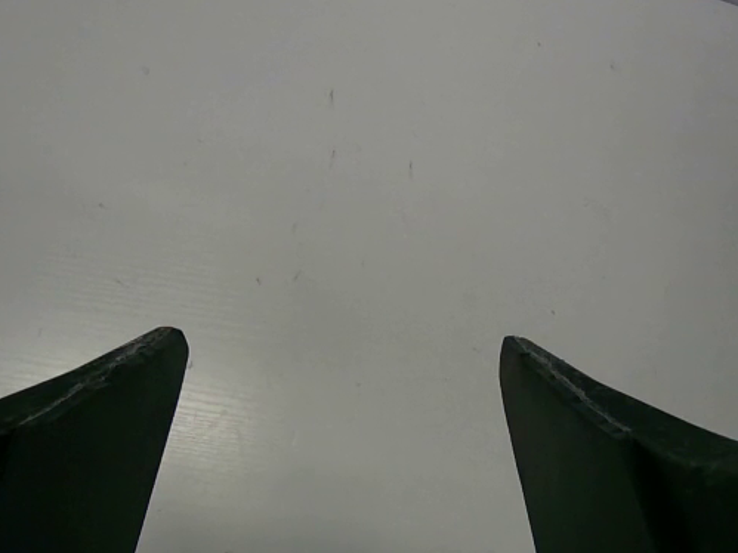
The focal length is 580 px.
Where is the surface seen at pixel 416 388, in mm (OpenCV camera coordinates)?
(33, 78, 406)

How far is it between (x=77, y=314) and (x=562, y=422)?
33.6cm

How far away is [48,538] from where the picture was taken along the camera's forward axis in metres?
0.087

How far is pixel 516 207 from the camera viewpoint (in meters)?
0.481

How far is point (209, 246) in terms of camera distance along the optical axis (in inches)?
15.63

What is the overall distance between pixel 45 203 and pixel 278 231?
154 millimetres

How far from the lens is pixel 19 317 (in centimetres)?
34.9

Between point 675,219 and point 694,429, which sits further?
point 675,219

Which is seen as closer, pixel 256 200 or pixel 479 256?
pixel 256 200

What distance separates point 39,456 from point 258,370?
0.298 meters

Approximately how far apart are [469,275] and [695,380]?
21.2 cm

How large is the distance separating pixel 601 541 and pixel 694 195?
1.789ft

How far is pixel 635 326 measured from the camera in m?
0.476

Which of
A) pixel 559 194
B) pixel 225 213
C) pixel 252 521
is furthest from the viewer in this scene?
pixel 559 194

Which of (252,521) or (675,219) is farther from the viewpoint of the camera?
(675,219)

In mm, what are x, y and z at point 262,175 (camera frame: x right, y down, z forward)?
(-78, -74, 425)

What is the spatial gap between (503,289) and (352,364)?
13.7 cm

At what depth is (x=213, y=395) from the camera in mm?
366

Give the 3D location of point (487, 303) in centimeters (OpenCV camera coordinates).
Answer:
(9.0, 2.1, 44.4)

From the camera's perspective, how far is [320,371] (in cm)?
39.1

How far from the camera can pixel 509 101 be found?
1.696ft

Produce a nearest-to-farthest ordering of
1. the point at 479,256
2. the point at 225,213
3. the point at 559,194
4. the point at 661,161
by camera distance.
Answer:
the point at 225,213 → the point at 479,256 → the point at 559,194 → the point at 661,161

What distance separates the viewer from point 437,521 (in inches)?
14.99
